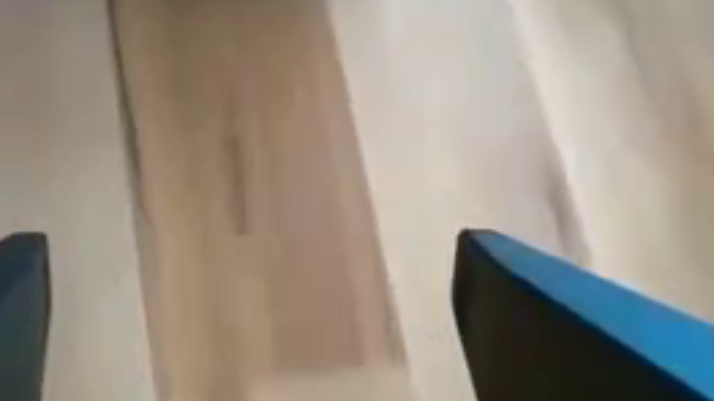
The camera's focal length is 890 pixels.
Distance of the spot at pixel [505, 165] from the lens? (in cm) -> 17.5 centimeters
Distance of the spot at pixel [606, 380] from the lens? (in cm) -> 8.2 centimeters
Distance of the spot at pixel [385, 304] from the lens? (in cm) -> 15.4 centimeters
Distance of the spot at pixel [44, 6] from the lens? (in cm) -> 14.0 centimeters
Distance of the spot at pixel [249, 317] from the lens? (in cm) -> 14.2 centimeters
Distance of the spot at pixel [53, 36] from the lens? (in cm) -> 13.9 centimeters
